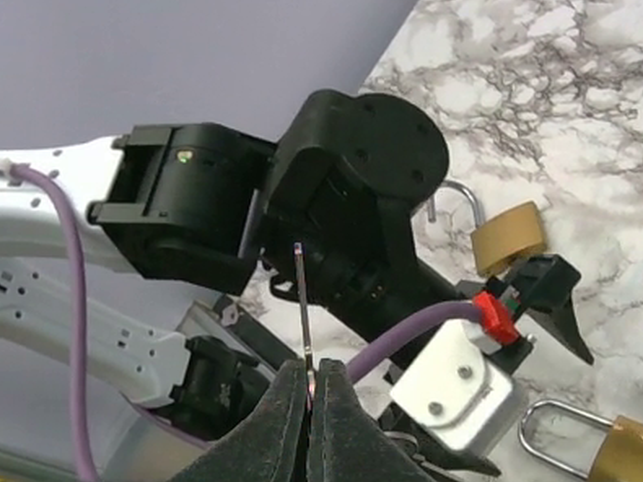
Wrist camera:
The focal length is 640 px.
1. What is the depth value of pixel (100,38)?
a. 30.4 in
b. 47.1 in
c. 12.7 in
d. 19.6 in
a
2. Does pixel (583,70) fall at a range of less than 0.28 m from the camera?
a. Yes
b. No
b
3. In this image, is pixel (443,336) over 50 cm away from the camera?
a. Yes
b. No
b
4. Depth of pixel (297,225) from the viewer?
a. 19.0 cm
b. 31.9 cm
b
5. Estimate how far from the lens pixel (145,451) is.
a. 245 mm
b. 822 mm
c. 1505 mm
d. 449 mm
b
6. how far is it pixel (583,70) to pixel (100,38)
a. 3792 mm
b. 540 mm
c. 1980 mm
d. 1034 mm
b
